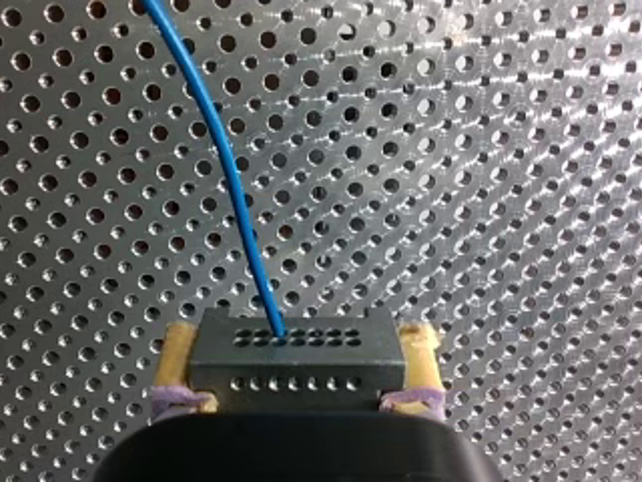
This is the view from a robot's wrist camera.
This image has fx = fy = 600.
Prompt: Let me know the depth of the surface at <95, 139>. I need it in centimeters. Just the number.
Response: 30.6

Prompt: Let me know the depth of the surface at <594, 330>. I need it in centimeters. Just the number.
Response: 38.0

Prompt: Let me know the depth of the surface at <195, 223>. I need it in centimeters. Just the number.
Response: 33.2

